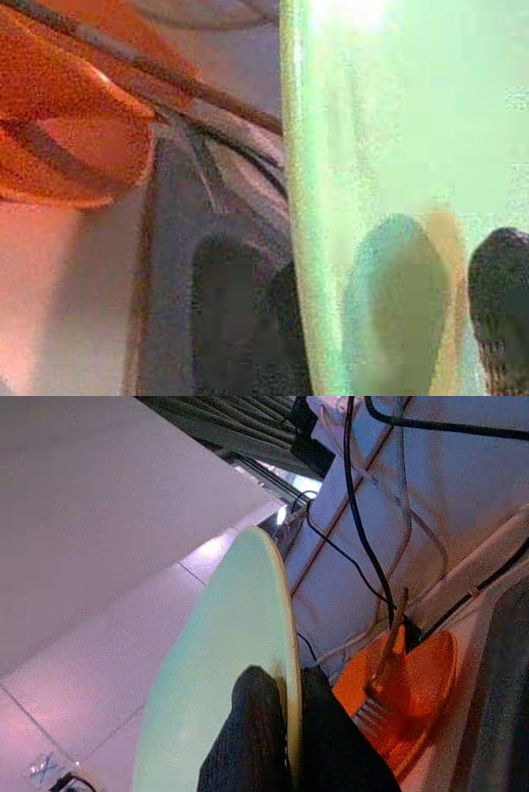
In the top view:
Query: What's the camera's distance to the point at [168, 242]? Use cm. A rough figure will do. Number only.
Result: 33
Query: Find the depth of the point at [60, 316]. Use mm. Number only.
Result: 228
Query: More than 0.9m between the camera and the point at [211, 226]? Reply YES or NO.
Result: NO
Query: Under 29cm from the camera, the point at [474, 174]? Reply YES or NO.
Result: YES
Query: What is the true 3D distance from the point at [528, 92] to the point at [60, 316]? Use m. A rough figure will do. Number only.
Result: 0.17
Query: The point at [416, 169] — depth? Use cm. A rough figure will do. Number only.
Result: 11
